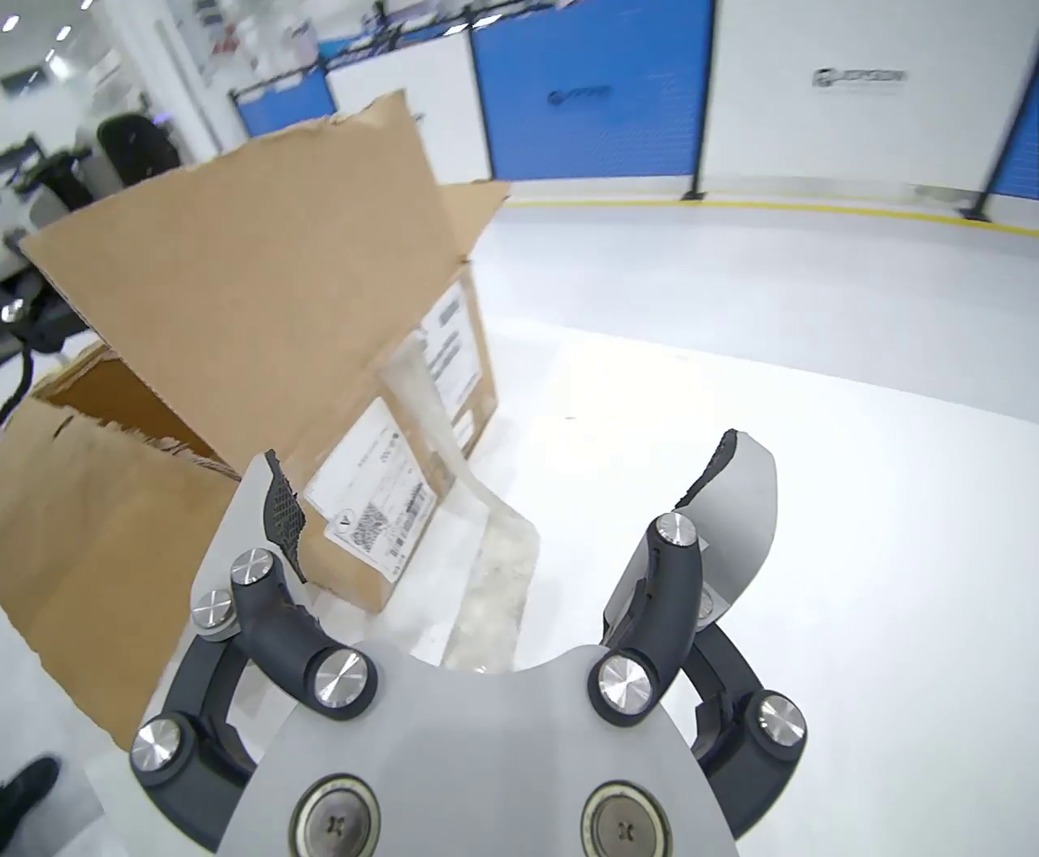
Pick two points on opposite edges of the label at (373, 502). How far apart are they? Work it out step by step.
Real span ≈ 7.8 cm
Edges: (341, 546), (411, 451)
Span in the image = √((411 - 341)² + (546 - 451)²) = 118 px
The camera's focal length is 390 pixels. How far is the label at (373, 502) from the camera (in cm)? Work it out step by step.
Distance = focal length × real span / span in the image = 390 × 7.8 / 118 = 25.8 cm
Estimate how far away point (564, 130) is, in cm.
246.5
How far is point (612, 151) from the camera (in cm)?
241.8
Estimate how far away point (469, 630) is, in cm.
27.8
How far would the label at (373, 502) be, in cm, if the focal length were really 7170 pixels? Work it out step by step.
Distance = focal length × real span / span in the image = 7170 × 7.8 / 118 = 473.9 cm
